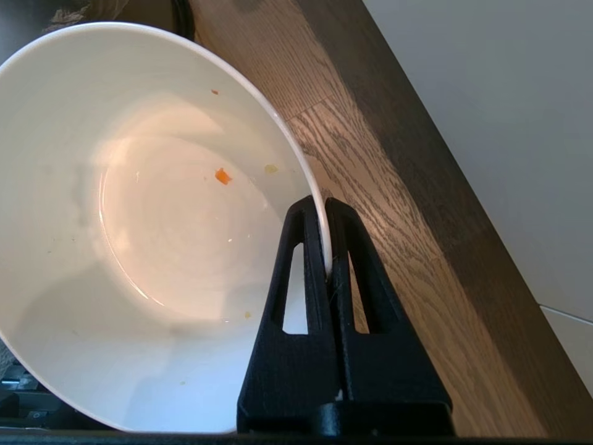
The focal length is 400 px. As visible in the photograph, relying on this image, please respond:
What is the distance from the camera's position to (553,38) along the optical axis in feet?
0.969

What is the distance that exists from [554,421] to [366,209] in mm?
467

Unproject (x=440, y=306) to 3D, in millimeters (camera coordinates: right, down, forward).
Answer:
(232, 137, 649)

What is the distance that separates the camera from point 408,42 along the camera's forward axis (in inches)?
19.24

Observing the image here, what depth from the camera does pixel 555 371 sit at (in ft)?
2.155

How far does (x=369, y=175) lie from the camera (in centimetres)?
64.5

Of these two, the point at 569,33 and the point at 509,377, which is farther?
the point at 509,377

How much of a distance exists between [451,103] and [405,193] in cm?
19.7

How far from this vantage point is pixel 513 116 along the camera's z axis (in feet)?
1.256

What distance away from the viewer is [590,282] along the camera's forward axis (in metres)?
0.406

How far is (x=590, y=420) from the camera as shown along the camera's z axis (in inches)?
25.83

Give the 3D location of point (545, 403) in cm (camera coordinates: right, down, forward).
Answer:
(40.8, 29.8, 65.5)

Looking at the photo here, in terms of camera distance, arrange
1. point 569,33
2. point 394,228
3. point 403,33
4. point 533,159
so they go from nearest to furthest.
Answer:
point 569,33 → point 533,159 → point 403,33 → point 394,228

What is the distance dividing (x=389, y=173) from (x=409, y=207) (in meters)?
0.063

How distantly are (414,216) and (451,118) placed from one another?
19.2cm

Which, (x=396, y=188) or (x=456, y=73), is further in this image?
(x=396, y=188)

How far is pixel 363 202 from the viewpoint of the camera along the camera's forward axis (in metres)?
0.644
